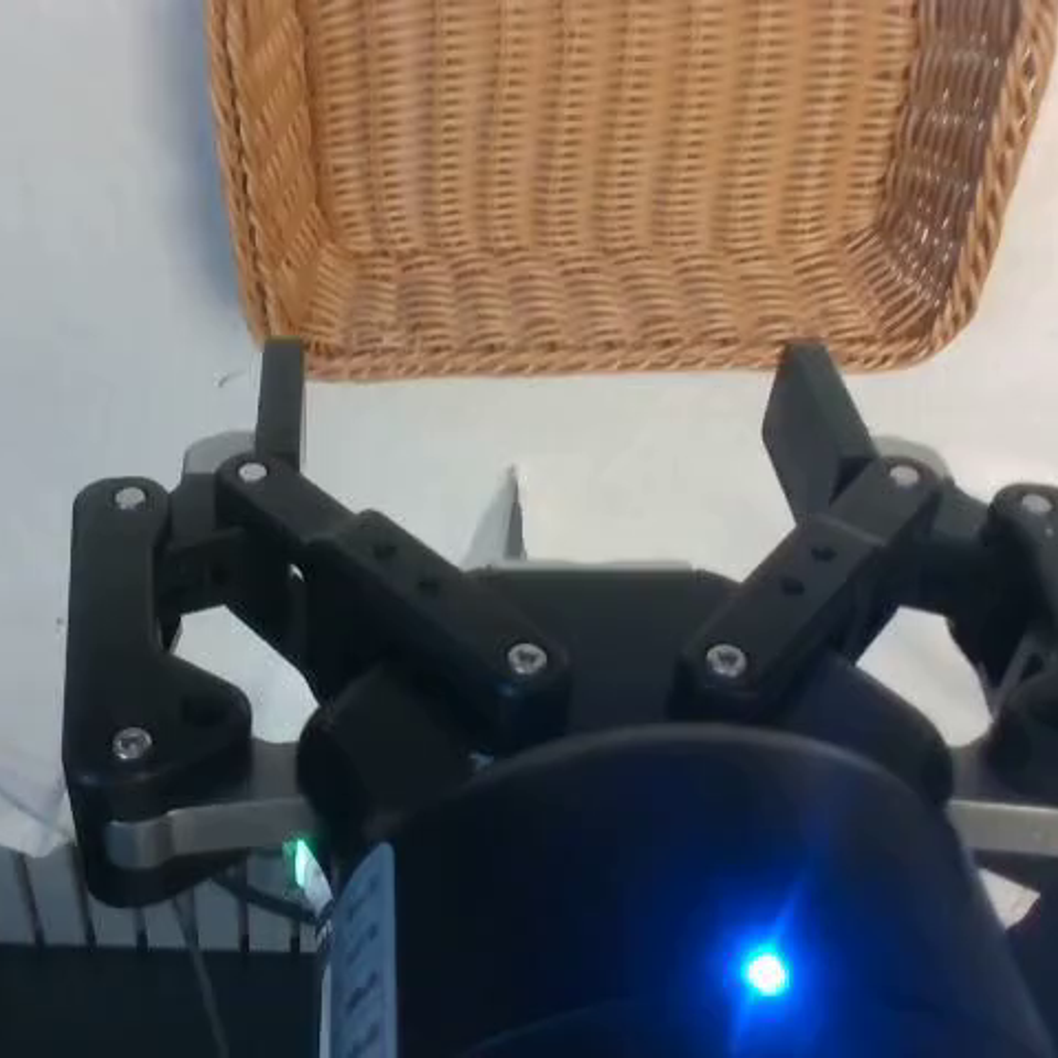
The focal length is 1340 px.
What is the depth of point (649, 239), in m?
0.59
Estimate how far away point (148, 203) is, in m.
0.59
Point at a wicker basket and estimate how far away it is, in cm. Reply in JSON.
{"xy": [474, 186], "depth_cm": 56.9}
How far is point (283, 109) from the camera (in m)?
0.53
